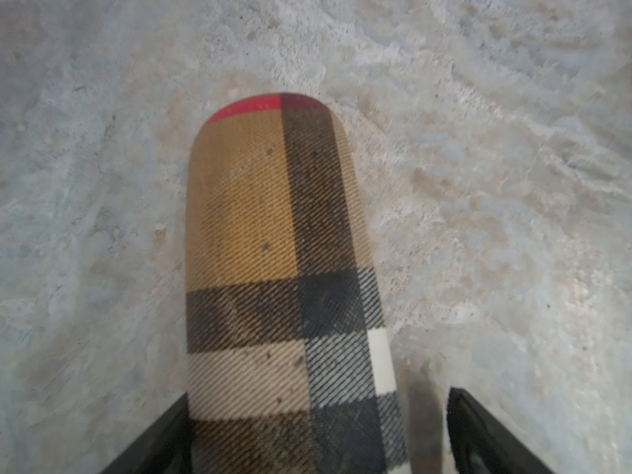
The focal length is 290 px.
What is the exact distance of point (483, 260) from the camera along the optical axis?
113 millimetres

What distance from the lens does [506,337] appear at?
105 millimetres

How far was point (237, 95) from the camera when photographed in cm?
15.3

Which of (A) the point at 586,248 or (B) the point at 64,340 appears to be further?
(B) the point at 64,340

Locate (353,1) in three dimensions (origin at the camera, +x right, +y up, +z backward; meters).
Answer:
(0.020, 0.119, -0.155)

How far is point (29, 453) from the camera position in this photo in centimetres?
12.7

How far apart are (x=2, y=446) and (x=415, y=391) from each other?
17.5cm

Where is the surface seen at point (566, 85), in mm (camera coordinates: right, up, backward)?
(111, 63, -124)

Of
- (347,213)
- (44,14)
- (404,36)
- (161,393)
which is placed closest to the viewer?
(347,213)

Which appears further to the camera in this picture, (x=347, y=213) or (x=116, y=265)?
(x=116, y=265)

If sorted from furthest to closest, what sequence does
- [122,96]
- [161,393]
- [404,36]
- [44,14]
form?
[44,14]
[122,96]
[404,36]
[161,393]

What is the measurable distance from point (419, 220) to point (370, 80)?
2.79 inches

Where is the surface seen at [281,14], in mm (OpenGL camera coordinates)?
(-19, 116, -161)

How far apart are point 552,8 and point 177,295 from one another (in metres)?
0.22

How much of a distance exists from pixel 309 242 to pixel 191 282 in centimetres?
3.9

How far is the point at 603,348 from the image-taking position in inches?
3.89

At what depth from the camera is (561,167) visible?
116 mm

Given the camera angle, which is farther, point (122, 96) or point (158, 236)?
point (122, 96)

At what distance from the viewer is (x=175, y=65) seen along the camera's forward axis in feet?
0.54

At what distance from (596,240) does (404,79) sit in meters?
0.10

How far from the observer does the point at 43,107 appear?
0.576 feet

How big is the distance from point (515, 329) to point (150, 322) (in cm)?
15.0

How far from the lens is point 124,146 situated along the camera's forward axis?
6.22 inches
